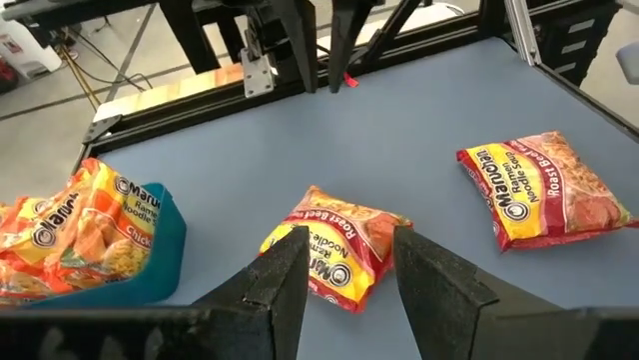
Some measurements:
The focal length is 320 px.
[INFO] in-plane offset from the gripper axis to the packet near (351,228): 18 millimetres right and 91 millimetres down.
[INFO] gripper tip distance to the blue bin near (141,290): 297 millimetres.
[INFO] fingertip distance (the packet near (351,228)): 203 millimetres.
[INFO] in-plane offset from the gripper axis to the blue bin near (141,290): 191 millimetres left and 154 millimetres down.
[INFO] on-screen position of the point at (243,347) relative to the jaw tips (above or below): Below.
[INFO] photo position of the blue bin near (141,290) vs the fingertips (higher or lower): Lower.
